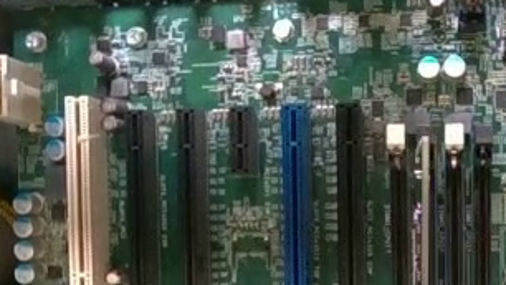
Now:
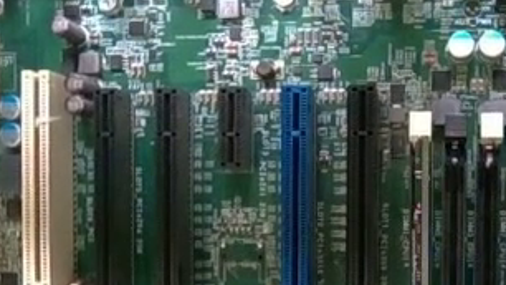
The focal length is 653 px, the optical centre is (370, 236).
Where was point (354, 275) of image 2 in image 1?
[345, 261]
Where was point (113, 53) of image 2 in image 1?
[139, 80]
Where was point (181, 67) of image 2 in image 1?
[196, 90]
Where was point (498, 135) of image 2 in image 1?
[459, 141]
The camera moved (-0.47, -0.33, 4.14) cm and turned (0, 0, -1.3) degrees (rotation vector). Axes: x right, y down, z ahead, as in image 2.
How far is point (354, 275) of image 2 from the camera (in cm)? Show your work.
Match in image 1: (345, 261)
Lens distortion: small
With the camera's turn undone = (345, 261) rotated by (0, 0, 1.3) degrees = (344, 260)
Parallax in y = 260 - 275 = -15 px
Pixels from centre = 260 - 236 = 24 px
Depth = (focal length · move down - pixels from centre · move ahead) / parallax = (653 · (-0.33) - 24 · 4.14) / (-15) = (-215.49 - 99.36) / (-15) = -314.85 / (-15) = 21.0 cm
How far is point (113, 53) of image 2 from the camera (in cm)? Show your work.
Match in image 1: (139, 80)
Lens distortion: small
With the camera's turn undone = (139, 80) rotated by (0, 0, 1.3) degrees = (143, 75)
Parallax in x = 143 - 113 = 30 px
Pixels from centre = 143 - 370 = -227 px
Depth = (focal length · move right - pixels from centre · move ahead) / parallax = (653 · (-0.47) - (-227) · 4.14) / 30 = (-306.91 - (-939.78)) / 30 = 632.87 / 30 = 21.1 cm
